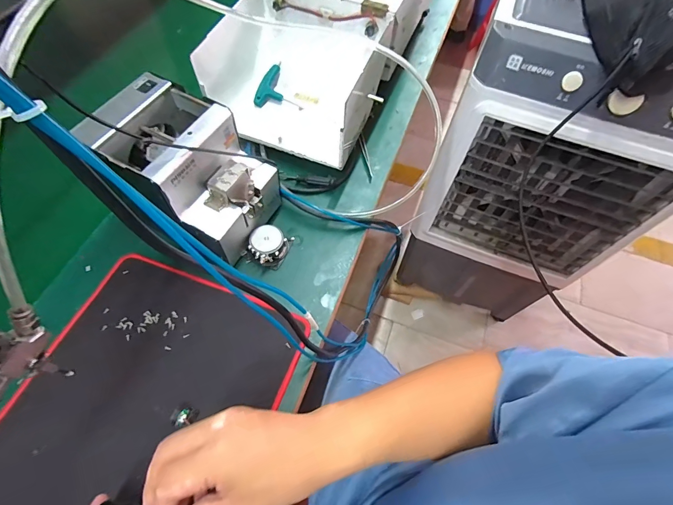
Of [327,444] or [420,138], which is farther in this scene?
[420,138]

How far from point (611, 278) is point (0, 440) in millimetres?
1652

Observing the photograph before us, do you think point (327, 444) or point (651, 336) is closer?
point (327, 444)

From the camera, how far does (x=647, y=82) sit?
0.480m

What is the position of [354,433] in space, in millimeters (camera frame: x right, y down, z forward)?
(15, 157, 311)

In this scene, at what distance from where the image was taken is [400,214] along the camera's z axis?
128.7 centimetres

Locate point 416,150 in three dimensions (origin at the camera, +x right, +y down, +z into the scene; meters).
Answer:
(0.331, -0.423, 1.494)

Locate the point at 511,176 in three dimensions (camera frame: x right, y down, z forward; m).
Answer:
(0.348, -0.151, 0.714)

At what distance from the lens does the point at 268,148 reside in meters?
0.550

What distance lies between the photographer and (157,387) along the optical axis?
395 mm

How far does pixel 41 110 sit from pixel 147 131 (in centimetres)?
28.7

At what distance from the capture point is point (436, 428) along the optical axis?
13.33 inches

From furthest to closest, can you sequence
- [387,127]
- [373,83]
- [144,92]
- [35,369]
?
[387,127] > [373,83] > [144,92] > [35,369]

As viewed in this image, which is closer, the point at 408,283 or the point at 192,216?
the point at 192,216

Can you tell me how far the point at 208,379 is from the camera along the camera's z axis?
1.339ft

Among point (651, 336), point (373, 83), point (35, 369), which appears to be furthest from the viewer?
point (651, 336)

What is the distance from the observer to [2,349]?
24.5cm

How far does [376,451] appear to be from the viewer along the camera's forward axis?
313mm

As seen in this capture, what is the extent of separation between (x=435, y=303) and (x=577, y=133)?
2.525 feet

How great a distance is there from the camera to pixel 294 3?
536mm

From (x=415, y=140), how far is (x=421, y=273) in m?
0.604

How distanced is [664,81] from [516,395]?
19.23 inches

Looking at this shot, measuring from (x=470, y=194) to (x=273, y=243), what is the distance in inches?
19.46
